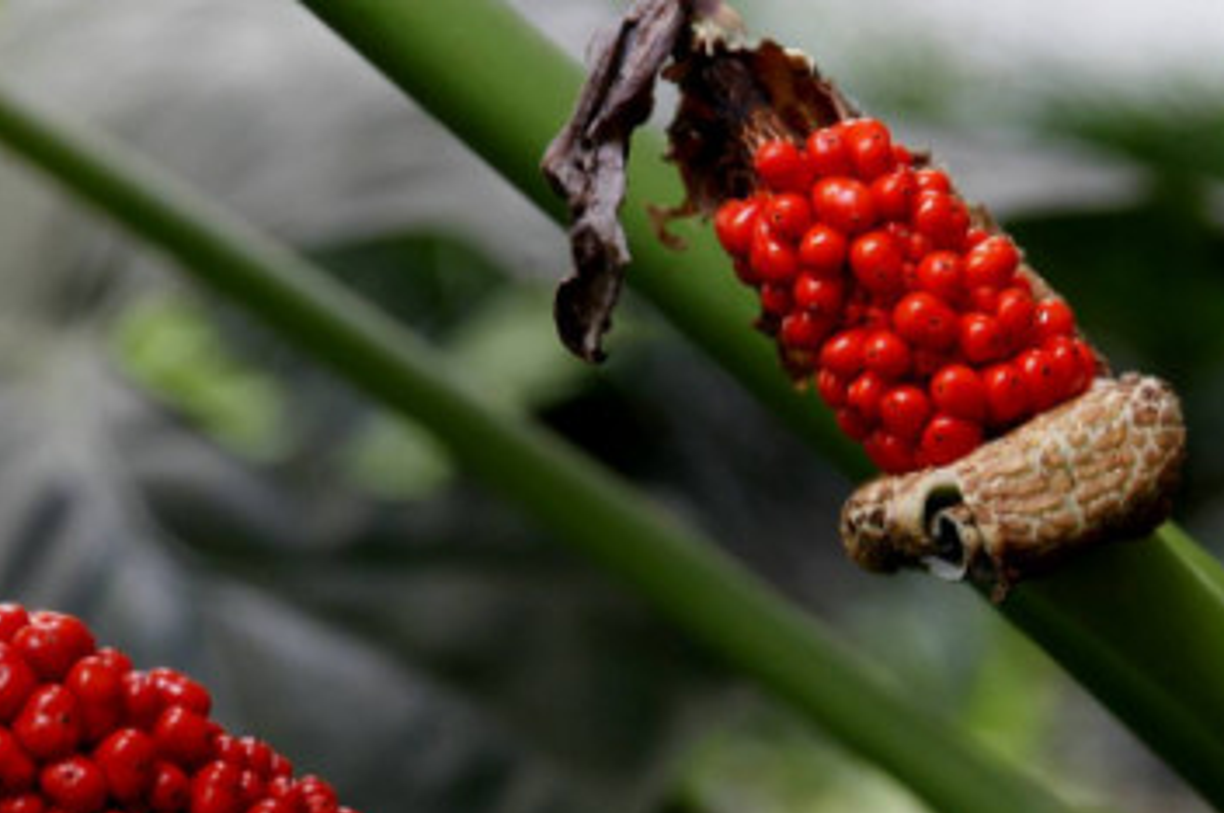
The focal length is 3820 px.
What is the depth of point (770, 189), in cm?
56.3
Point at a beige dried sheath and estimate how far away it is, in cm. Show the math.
Position in the image: (1031, 491)
Endpoints: (850, 557), (1180, 436)
Span in the image = √((1180 − 850)² + (557 − 436)²) = 351 px
True span ≈ 5.0 cm
Distance from the camera = focal length × true span / span in the image = 3820 × 5.0 / 351 = 54.4 cm
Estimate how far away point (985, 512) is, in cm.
53.8
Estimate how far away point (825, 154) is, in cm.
55.8
